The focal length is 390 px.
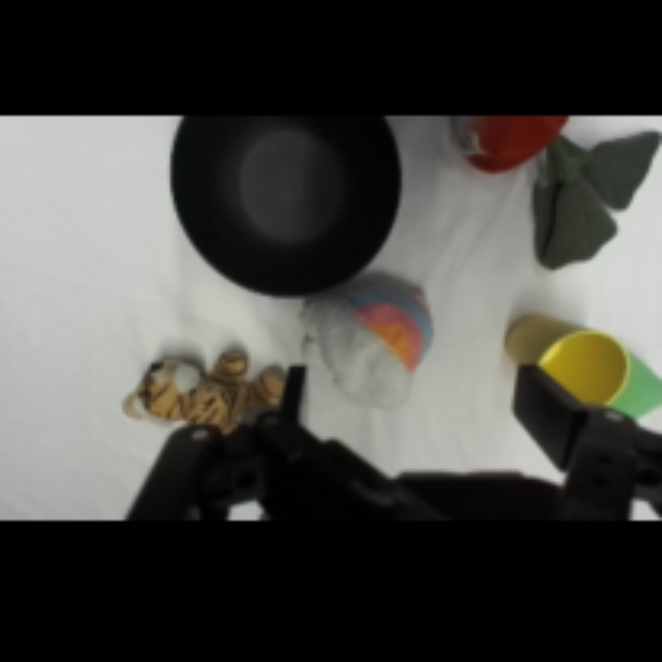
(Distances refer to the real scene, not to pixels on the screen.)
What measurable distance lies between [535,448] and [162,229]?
0.46 meters

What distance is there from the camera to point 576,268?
0.37 m

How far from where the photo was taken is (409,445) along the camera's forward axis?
441 mm

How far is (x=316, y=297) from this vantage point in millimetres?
381

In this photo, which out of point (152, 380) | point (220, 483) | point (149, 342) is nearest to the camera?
point (220, 483)

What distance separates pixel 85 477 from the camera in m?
0.46

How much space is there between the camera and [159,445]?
1.466 feet

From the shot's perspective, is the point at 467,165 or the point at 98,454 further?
the point at 98,454

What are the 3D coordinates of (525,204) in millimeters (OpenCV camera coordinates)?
(182, -119, 355)

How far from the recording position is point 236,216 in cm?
35.3

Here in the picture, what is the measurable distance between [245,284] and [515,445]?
347 mm

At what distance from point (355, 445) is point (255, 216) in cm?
26.8

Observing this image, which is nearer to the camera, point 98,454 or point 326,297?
point 326,297

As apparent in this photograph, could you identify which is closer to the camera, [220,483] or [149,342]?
[220,483]

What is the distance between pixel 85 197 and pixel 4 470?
0.33m

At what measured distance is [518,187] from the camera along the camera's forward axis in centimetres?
35.0

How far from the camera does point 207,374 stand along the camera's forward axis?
1.347 feet

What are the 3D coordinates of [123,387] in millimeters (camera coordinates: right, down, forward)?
(-220, 60, 424)

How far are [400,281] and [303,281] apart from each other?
0.338 feet

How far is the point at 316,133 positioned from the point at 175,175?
4.95 inches

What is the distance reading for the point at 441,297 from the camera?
0.38 metres

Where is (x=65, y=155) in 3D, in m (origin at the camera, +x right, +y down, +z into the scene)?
(-0.236, -0.157, 0.352)

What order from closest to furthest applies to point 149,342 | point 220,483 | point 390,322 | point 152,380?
point 220,483, point 390,322, point 152,380, point 149,342
